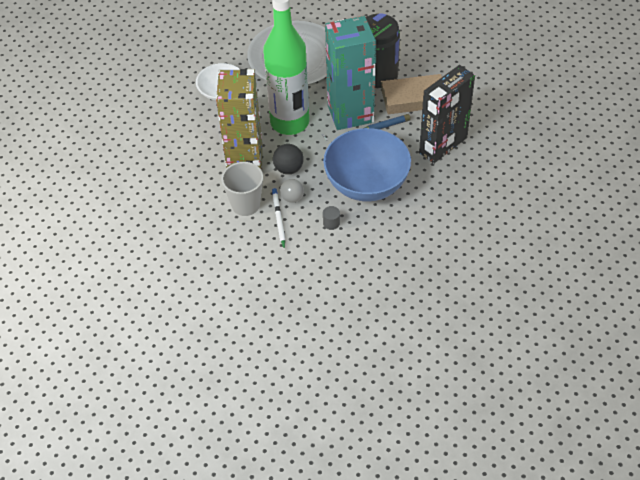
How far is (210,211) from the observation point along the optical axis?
1.871 meters

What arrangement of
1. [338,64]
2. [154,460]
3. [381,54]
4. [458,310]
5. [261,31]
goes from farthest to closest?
[261,31]
[381,54]
[338,64]
[458,310]
[154,460]

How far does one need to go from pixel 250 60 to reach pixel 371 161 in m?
0.355

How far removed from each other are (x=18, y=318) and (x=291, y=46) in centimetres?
65.8

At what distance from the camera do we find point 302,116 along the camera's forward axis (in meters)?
1.952

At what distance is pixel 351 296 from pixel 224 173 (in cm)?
31.4

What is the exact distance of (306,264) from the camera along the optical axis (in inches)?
70.67

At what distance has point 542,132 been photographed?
196.5 cm

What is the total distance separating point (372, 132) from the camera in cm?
190.1

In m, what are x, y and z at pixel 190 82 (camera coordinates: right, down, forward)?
(-0.258, -0.313, 2.069)

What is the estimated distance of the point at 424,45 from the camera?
6.942 feet

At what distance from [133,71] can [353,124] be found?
46.9cm

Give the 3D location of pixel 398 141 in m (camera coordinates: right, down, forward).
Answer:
(0.142, -0.178, 1.881)

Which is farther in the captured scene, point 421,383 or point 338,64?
point 338,64

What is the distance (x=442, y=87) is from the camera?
5.945 feet

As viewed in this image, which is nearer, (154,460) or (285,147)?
(154,460)

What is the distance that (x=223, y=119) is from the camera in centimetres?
180.3
